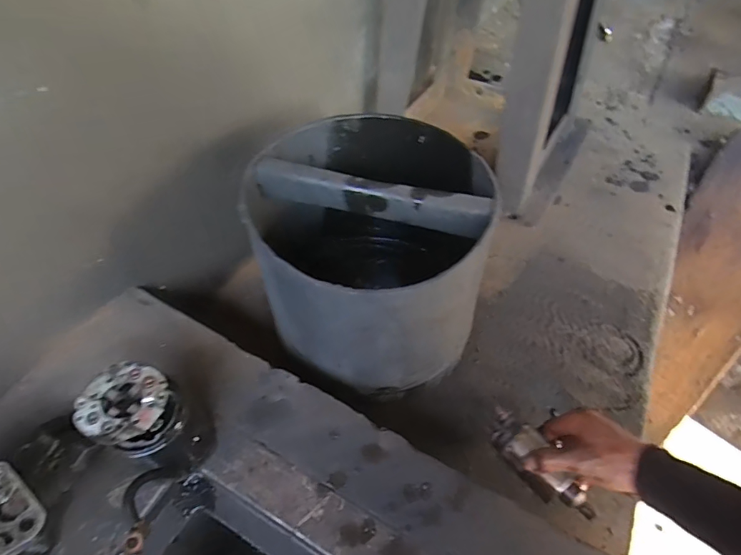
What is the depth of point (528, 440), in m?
0.491
